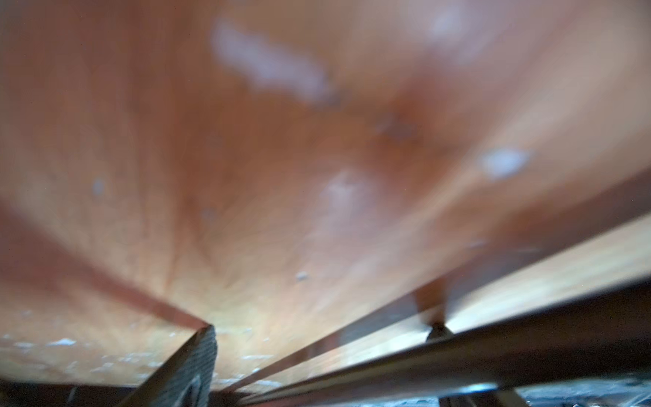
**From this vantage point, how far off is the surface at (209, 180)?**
Around 0.039m.

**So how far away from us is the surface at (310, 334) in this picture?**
Around 0.104m.

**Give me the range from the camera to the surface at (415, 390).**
Around 0.066m.

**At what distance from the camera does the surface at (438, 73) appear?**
Around 0.027m.

